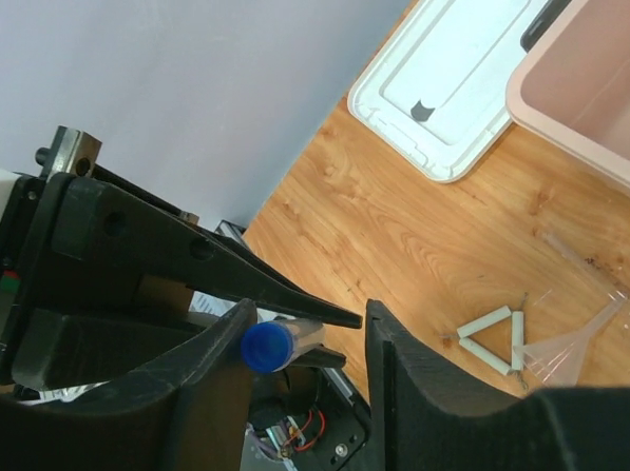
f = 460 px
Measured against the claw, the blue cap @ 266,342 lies left.
